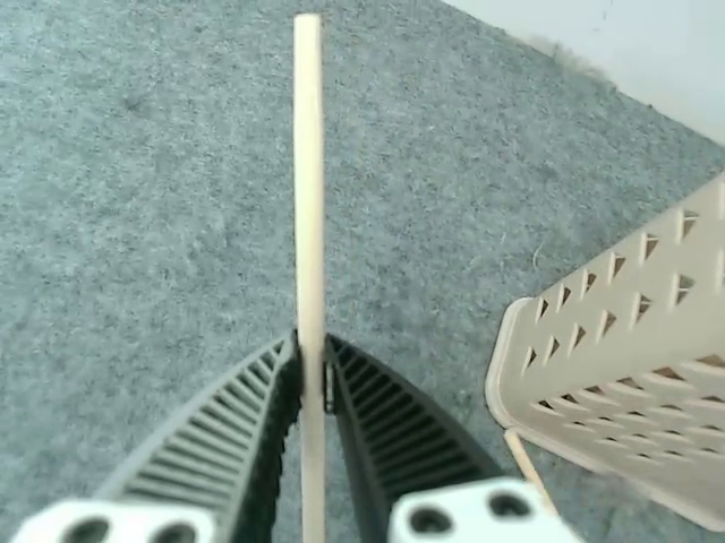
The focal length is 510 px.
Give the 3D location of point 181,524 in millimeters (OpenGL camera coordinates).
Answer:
(-25, -34, -70)

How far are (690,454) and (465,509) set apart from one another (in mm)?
155

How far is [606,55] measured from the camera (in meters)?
0.367

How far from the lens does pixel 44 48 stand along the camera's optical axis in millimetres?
276

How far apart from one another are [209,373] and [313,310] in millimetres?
103

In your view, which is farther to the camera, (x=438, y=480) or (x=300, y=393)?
(x=300, y=393)

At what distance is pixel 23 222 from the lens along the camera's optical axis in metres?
0.229

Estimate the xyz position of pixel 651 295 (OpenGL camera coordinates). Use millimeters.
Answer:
(90, -6, -159)

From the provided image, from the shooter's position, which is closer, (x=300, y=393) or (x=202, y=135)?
(x=300, y=393)

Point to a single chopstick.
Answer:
[305, 169]

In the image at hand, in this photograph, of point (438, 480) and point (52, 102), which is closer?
point (438, 480)

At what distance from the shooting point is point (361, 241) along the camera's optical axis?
25.8 cm

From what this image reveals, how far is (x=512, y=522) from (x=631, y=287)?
12.4cm

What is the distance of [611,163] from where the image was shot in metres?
0.331

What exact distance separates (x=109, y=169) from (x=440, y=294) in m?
0.173

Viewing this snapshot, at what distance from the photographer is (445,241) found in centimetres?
27.3

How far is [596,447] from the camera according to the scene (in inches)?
8.49

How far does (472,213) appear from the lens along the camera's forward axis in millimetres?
287
